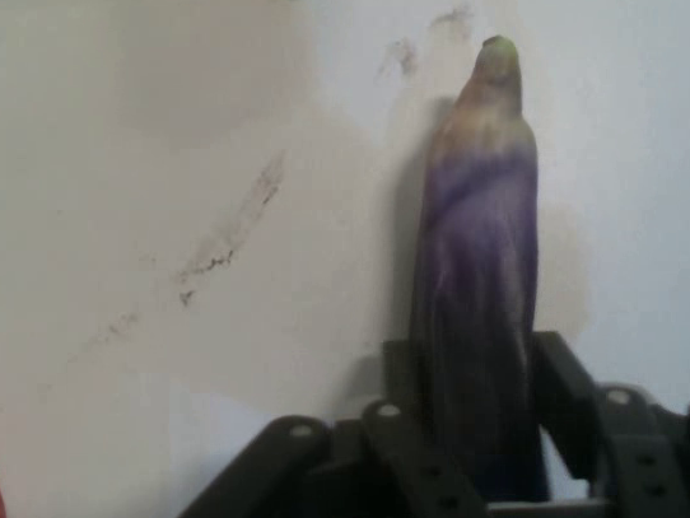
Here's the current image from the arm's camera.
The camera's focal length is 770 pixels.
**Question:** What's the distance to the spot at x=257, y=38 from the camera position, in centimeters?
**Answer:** 22.3 centimeters

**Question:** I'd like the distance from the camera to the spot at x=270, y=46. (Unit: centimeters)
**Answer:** 22.3 centimeters

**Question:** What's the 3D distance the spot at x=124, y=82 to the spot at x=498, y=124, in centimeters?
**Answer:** 11.0 centimeters

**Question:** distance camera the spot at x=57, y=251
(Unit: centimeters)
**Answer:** 21.1 centimeters

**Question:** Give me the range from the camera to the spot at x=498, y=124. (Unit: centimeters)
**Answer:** 17.1 centimeters

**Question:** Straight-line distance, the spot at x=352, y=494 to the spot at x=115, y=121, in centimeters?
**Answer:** 13.4 centimeters

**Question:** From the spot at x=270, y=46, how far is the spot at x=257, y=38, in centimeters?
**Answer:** 0.4 centimeters

